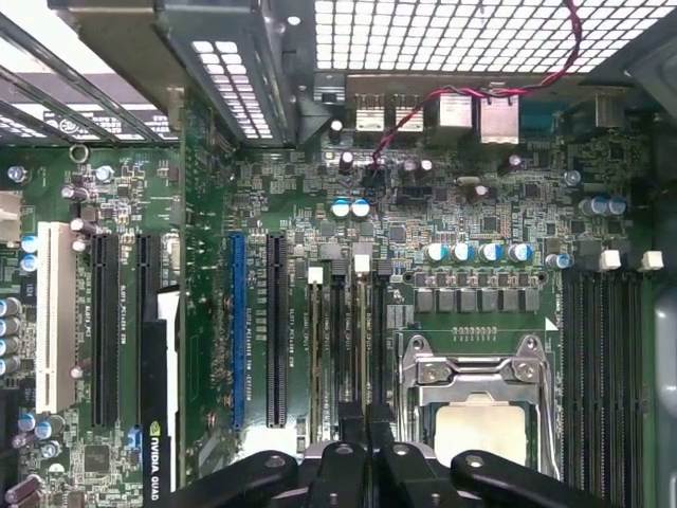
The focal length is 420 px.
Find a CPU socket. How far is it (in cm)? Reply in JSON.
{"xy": [481, 418], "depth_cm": 19.6}
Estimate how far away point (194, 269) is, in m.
0.139
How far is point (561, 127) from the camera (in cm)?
20.6
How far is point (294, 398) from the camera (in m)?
0.201
